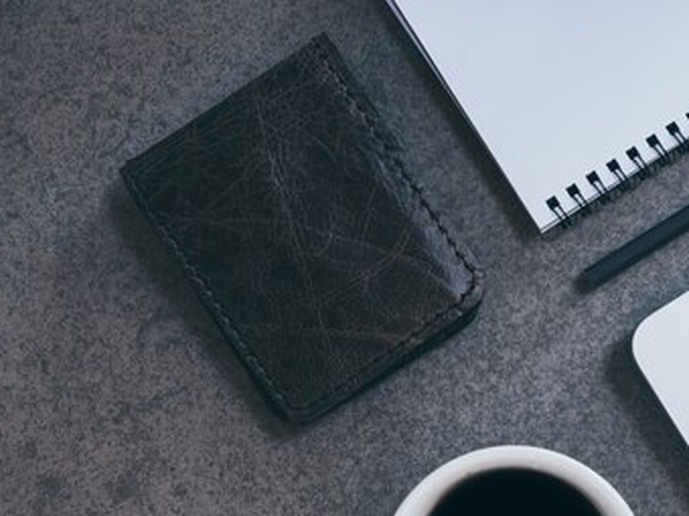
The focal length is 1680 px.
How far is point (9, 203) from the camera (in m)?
0.635
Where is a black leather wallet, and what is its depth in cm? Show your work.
Location: (304, 233)
Edges: (223, 104), (394, 367)
Apparent size = √((394 − 223)² + (367 − 104)²) = 314 px
Real size ≈ 11.5 cm
Depth = focal length × real size ÷ apparent size = 1680 × 11.5 ÷ 314 = 61.5 cm
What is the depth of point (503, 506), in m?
0.599
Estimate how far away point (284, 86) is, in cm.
61.5
